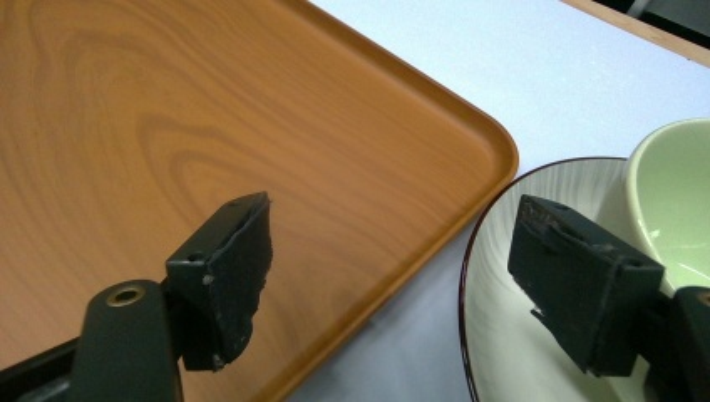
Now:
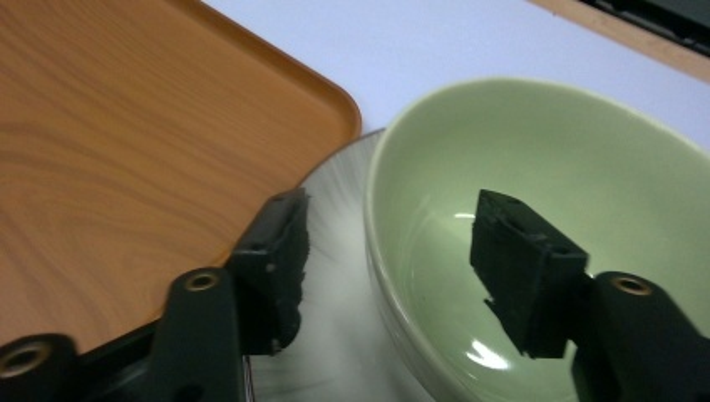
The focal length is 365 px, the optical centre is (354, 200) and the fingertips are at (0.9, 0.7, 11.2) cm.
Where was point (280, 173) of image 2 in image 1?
[440, 198]
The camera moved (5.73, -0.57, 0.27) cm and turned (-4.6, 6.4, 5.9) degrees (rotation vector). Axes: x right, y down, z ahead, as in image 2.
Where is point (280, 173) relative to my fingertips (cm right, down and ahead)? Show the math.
Match in image 1: (440, 198)
Lens distortion: small
Corrected for the turn = (440, 198) rotated by (4.6, -6.4, -5.9) degrees = (396, 162)
Disparity in x = 396 - 280 = 116 px
Pixels from centre = 396 - 354 = 42 px
Depth = (focal length · move right - pixels from centre · move ahead) / disparity = (365 · 5.73 - 42 · 0.27) / 116 = (2091.45 - 11.34) / 116 = 2080.11 / 116 = 17.9 cm
Right of the camera = (x - centre x) · depth / focal length = (280 - 354) · 17.9 / 365 = -3.6 cm
Down from the camera = (y - centre y) · depth / focal length = (173 - 200) · 17.9 / 365 = -1.3 cm
From the fingertips = (right, down, depth) - fingertips = (-3.6, -1.3, 17.9) - (0.9, 0.7, 11.2) = (-4.5, -2.0, 6.7) cm
Is that point where the fingertips would close? no
